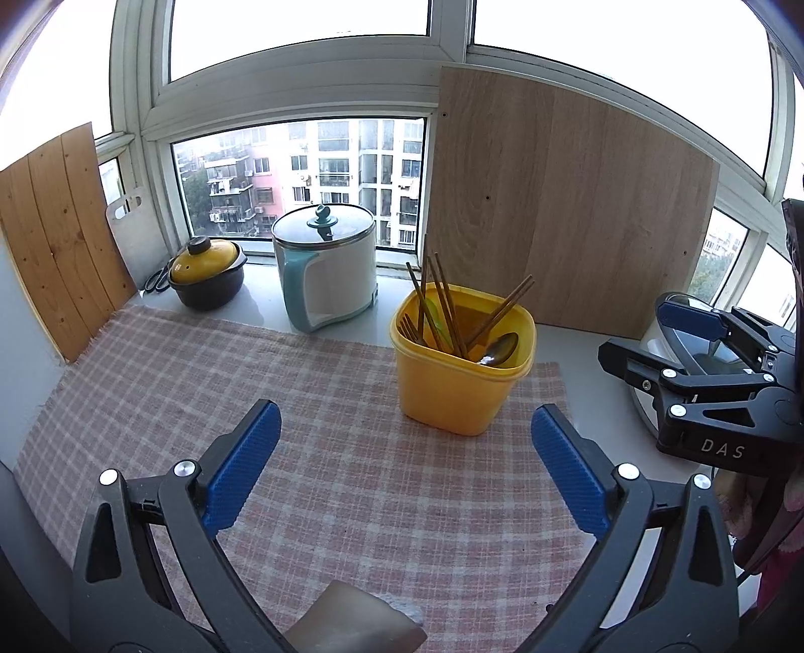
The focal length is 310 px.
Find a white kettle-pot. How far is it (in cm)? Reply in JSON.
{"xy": [325, 243], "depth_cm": 40.8}
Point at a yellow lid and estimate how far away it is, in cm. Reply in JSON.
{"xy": [205, 257], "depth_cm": 48.1}
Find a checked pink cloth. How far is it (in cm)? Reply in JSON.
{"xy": [367, 497], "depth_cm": 29.3}
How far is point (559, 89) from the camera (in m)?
0.324
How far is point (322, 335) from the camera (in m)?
0.482
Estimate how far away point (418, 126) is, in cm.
48.1
